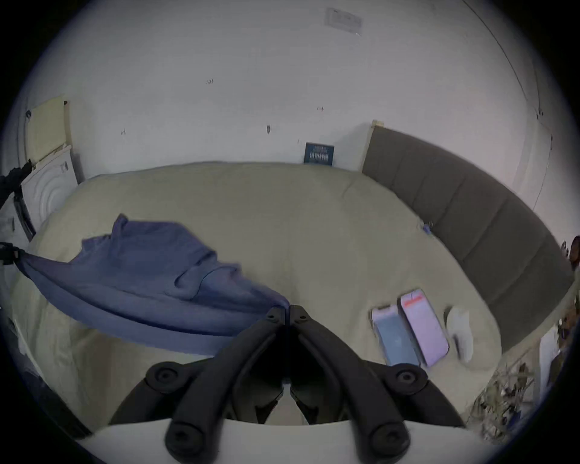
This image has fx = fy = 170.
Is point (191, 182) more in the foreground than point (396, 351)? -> no
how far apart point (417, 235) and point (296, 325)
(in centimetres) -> 52.9 cm
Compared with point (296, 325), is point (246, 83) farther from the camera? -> yes
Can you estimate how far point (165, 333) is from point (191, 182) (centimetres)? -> 61.1 cm
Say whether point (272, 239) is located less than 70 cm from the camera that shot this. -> yes
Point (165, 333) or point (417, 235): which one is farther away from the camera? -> point (417, 235)
